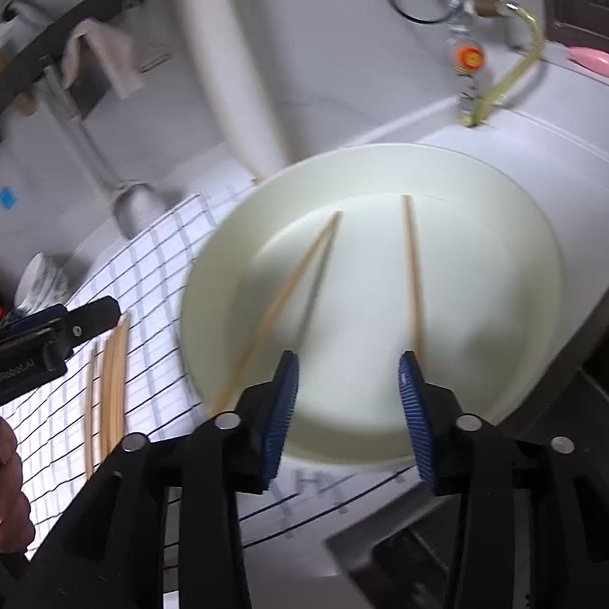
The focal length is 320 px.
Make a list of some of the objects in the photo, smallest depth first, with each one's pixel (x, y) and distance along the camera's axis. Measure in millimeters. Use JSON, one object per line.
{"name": "wooden chopstick", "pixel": [231, 385], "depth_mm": 233}
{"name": "wooden chopstick", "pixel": [104, 415], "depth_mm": 272}
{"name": "wooden chopstick", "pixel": [412, 243], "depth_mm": 284}
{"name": "wooden chopstick", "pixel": [121, 334], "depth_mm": 341}
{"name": "yellow hose", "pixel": [484, 104], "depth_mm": 381}
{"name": "white wire rack", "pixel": [147, 277], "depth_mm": 395}
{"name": "metal spatula", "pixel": [136, 204], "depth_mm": 417}

